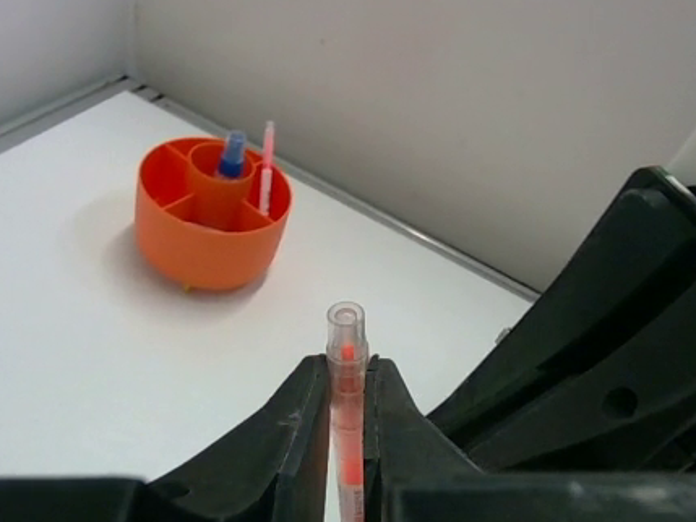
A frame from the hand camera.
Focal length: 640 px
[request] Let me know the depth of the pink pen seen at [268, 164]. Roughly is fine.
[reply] 66 cm.
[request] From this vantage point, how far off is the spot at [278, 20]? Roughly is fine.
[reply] 83 cm.
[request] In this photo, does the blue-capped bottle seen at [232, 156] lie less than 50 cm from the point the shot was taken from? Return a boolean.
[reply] False
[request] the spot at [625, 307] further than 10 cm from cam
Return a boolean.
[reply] True
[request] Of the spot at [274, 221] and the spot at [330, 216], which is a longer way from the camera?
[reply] The spot at [330, 216].
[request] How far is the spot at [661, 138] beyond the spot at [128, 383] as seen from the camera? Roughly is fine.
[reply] 18 cm.
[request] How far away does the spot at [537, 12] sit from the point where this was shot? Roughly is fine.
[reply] 70 cm.
